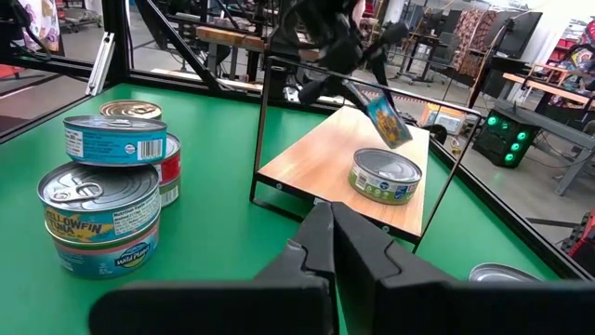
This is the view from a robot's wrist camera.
Turning the picture 90 degrees clockwise into portrait, which half would hold the tin located at (102,200), the bottom or top?
Top.
If the right side of the image is trimmed away right up to the gripper, is the silver-topped can located at (385,176) removed?
Yes.
A crop window starts centred on the image; to bring it closer to the blue-labelled can located at (106,260), should it slide right or left?
Left.
Suppose the image is rotated so its left edge becomes the top edge. Would the blue-labelled can located at (106,260) be below or above the silver-topped can located at (385,176)?
Above.
Which half of the photo could be discarded by mistake without losing the tin located at (102,200), left or right?
Right.
